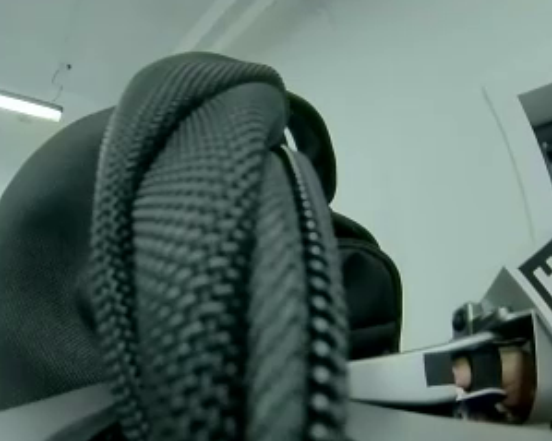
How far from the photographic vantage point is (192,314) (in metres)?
0.057

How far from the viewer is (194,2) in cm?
183.5

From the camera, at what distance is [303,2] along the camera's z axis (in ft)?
5.257

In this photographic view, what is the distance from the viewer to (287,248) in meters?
0.070

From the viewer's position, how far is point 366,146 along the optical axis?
4.143 feet

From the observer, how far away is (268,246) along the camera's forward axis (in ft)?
0.228

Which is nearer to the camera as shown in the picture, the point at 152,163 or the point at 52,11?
the point at 152,163

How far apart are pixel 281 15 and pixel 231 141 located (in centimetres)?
212.0

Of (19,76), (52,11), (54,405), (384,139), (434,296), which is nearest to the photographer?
(54,405)

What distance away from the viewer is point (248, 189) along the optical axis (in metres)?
0.073

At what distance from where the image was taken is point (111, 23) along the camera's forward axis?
5.779 feet

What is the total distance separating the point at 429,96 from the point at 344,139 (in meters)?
0.411

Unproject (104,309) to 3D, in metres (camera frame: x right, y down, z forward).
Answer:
(-0.043, 0.023, 0.060)

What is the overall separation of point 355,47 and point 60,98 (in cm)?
276.2

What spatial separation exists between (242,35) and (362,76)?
3.753 ft

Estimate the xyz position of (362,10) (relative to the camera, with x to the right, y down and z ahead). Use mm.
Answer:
(520, -1098, 1343)

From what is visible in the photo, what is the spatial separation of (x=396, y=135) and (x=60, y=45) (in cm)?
267.0

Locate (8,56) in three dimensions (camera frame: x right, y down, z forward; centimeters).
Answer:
(-227.5, -160.8, 156.4)

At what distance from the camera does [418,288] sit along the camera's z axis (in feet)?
3.408

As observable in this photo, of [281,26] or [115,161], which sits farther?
[281,26]

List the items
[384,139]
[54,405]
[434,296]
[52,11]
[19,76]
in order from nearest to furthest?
[54,405] < [434,296] < [384,139] < [52,11] < [19,76]

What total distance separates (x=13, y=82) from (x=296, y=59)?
265.3cm

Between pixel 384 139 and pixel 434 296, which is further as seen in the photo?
pixel 384 139
